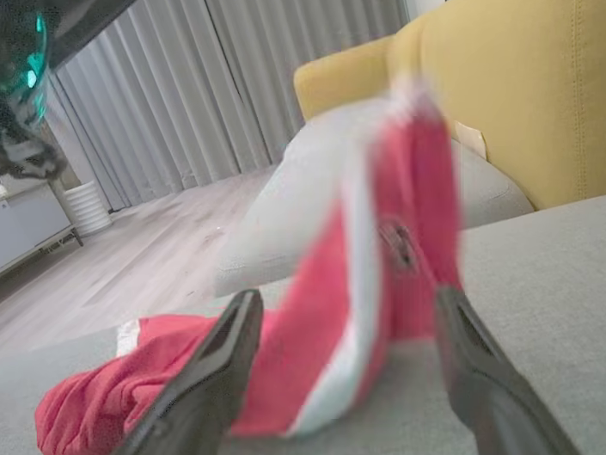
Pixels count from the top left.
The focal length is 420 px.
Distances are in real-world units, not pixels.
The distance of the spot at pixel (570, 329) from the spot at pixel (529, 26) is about 0.495 m.
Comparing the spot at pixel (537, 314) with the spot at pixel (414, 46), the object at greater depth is the spot at pixel (414, 46).
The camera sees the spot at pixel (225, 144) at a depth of 3.914 m.
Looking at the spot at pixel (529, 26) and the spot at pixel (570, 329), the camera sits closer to the spot at pixel (570, 329).
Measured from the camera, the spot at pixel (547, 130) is 0.592 m away.
